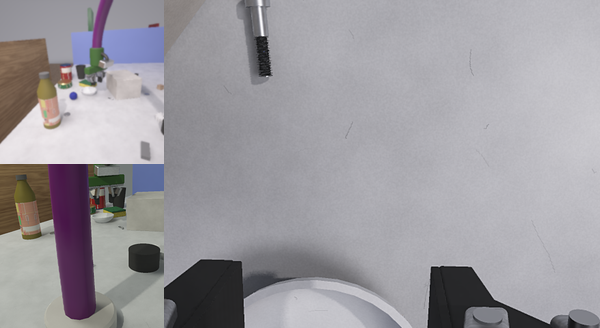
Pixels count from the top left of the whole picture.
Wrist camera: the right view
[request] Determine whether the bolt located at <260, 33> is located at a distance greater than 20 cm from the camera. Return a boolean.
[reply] False
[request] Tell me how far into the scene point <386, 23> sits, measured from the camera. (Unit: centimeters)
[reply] 15.5 cm.
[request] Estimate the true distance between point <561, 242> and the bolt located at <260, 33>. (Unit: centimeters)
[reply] 13.1 cm.
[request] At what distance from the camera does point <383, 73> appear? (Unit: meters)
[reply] 0.159 m.
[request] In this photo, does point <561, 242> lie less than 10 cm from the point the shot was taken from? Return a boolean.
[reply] False
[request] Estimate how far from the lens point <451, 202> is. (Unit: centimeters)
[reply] 17.1 cm.
